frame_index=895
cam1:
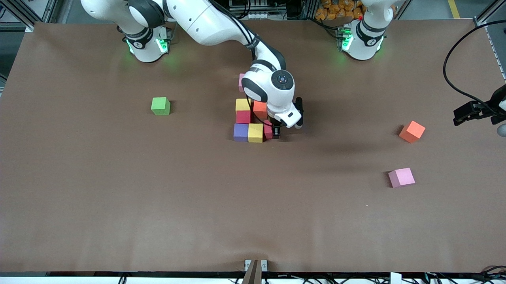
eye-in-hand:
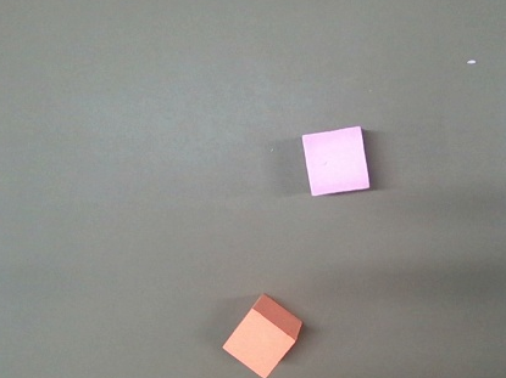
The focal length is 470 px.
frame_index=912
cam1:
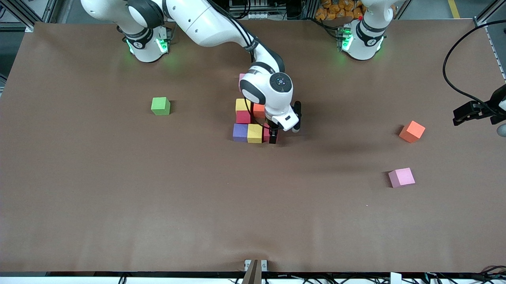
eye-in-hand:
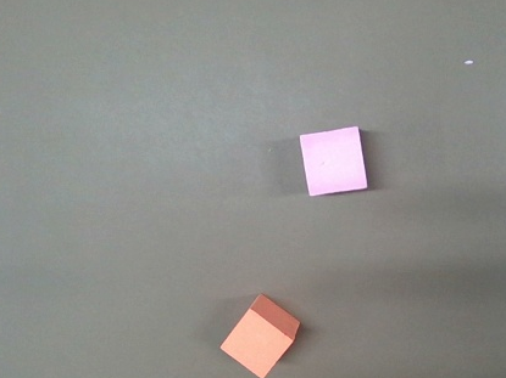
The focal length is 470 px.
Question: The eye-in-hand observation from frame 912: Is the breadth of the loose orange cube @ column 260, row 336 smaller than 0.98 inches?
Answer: nope

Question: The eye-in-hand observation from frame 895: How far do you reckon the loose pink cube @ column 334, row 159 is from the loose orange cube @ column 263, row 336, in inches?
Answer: About 8.1 inches, straight-line.

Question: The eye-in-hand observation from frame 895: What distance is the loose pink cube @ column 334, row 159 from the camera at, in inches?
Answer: 18.8 inches or so.

